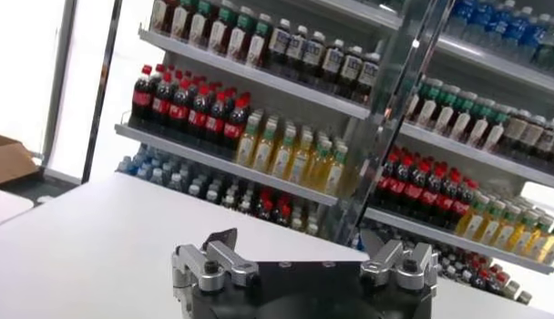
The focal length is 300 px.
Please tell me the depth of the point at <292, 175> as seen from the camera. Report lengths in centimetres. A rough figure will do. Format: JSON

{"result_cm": 117}

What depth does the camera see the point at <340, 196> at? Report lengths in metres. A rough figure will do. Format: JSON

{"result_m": 1.15}

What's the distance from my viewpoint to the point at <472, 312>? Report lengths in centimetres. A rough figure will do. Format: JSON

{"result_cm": 56}

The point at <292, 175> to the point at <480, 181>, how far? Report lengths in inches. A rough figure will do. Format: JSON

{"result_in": 41}

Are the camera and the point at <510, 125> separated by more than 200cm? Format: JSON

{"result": false}

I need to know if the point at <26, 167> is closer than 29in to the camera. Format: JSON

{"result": false}

